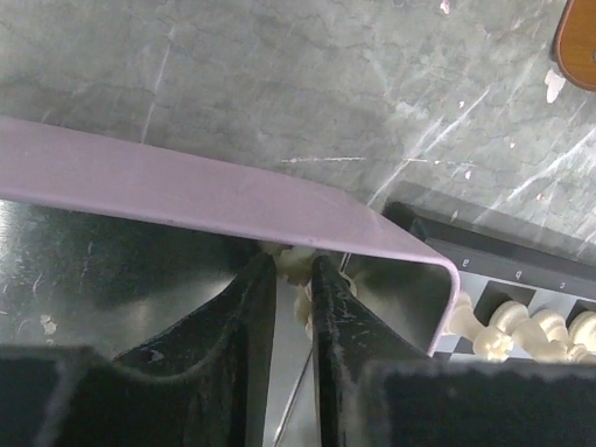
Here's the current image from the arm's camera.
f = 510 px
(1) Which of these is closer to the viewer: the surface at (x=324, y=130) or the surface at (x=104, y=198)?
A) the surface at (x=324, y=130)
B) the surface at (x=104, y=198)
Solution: B
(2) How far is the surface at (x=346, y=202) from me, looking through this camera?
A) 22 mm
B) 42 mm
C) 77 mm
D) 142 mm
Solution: D
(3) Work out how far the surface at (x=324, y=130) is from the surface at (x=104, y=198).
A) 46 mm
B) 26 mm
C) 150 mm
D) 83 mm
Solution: D
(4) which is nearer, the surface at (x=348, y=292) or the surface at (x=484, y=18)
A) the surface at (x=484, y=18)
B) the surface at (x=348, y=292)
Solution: B
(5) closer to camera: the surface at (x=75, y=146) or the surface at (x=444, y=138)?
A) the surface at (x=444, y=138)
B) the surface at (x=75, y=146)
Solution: B
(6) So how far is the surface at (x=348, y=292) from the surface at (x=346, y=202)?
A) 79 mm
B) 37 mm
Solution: B
